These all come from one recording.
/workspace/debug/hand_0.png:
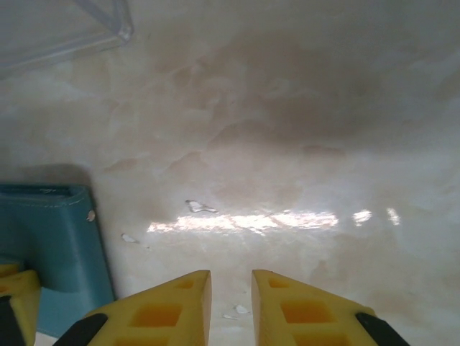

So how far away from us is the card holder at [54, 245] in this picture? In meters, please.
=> 0.156 m.
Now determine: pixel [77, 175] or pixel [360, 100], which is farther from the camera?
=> Pixel [77, 175].
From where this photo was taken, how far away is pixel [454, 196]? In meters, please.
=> 0.127 m.
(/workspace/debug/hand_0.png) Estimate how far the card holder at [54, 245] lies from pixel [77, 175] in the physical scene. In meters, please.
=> 0.041 m.
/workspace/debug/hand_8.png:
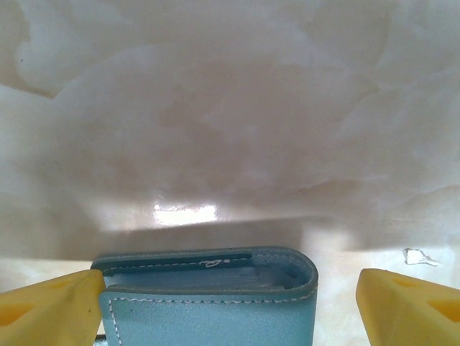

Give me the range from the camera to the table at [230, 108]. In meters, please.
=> 0.084 m.
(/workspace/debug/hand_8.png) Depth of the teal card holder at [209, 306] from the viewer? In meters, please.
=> 0.087 m.
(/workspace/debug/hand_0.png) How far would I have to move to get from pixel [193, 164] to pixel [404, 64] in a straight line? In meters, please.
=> 0.104 m.
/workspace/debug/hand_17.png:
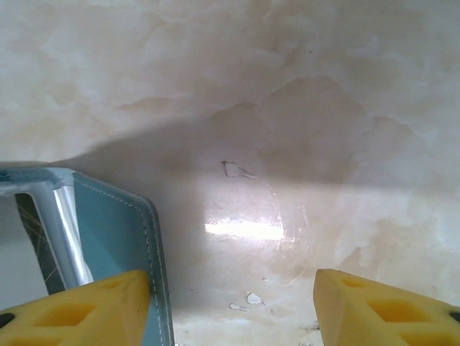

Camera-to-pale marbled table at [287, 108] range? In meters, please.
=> 0.122 m.
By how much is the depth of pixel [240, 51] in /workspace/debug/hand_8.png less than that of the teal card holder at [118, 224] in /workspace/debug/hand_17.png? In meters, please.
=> 0.042 m.
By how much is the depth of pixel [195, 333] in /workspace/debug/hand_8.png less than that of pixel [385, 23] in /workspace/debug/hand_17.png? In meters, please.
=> 0.020 m.
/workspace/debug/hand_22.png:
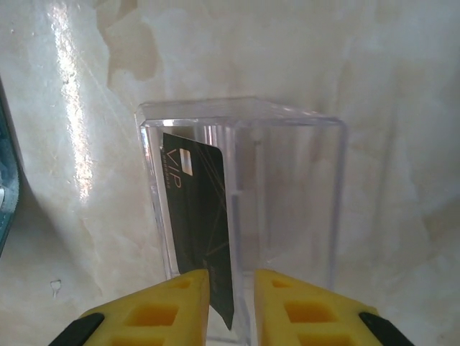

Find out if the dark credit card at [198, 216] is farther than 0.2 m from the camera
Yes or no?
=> No.
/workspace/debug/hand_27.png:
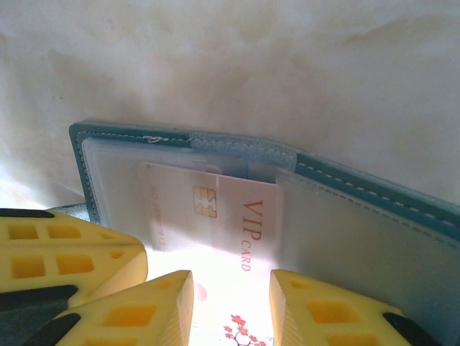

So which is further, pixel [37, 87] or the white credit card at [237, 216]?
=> Pixel [37, 87].
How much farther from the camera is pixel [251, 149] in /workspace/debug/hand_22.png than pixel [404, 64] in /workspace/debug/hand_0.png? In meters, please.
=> 0.034 m.
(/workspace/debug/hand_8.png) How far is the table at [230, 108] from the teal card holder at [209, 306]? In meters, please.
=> 0.061 m.
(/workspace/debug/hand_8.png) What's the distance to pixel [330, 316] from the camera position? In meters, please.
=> 0.118 m.
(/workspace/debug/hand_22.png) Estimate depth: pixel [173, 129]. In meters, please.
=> 0.145 m.
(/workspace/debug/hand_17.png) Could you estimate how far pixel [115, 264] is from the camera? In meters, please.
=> 0.127 m.
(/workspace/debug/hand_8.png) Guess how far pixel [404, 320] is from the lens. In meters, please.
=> 0.070 m.
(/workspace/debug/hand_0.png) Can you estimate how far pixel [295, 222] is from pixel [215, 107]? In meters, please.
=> 0.071 m.
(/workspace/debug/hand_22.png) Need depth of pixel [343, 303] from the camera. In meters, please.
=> 0.067 m.
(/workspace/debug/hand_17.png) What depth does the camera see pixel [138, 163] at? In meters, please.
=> 0.130 m.
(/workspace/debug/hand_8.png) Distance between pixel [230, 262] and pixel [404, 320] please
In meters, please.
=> 0.054 m.
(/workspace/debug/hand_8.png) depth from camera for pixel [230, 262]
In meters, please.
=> 0.101 m.
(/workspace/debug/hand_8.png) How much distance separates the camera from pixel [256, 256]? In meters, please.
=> 0.101 m.
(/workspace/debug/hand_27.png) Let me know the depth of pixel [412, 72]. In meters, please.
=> 0.071 m.
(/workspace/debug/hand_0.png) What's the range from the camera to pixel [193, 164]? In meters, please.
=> 0.148 m.
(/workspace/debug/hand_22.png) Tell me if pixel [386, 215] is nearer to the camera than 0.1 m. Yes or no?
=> No.
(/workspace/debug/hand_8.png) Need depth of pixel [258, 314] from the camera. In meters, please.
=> 0.087 m.
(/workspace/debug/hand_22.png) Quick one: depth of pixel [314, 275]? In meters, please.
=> 0.176 m.
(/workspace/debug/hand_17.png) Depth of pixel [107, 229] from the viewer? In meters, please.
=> 0.124 m.
